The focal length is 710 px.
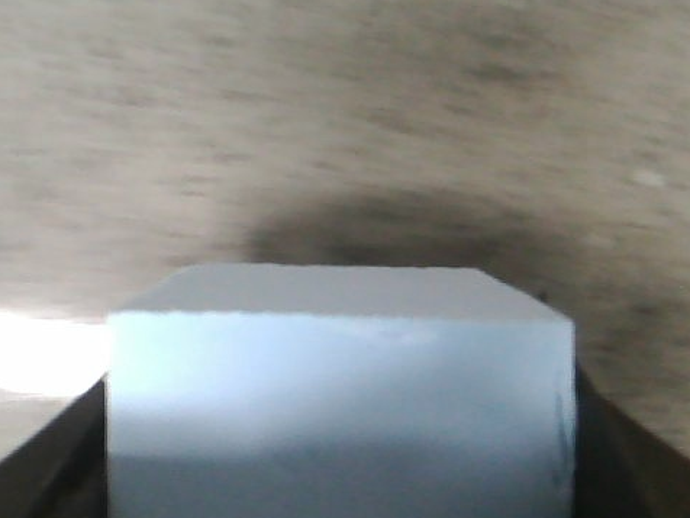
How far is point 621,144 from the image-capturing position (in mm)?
174

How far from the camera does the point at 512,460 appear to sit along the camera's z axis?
0.296 ft

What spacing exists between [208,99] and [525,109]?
0.249 feet

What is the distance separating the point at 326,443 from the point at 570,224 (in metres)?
0.107

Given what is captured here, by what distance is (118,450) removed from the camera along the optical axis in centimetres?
9.0

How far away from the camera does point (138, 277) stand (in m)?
0.167

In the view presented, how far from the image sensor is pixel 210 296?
10.0cm

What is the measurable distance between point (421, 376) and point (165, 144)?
101mm

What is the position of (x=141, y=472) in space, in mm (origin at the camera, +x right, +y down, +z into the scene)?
(-25, 26, 89)

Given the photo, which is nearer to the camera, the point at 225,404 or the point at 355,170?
the point at 225,404

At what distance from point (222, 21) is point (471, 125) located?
0.211 feet

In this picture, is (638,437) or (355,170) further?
(355,170)

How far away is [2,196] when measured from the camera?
16.2 centimetres

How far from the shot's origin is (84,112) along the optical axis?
0.534 feet

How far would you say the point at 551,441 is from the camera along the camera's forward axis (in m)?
0.092

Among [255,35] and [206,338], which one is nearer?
[206,338]

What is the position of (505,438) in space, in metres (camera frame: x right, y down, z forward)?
(0.019, 0.022, 0.090)

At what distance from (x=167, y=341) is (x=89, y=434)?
0.60 inches

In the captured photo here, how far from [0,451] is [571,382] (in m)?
0.135

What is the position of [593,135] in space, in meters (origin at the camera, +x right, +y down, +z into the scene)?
(0.060, -0.030, 0.174)

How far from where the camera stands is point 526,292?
0.175 meters
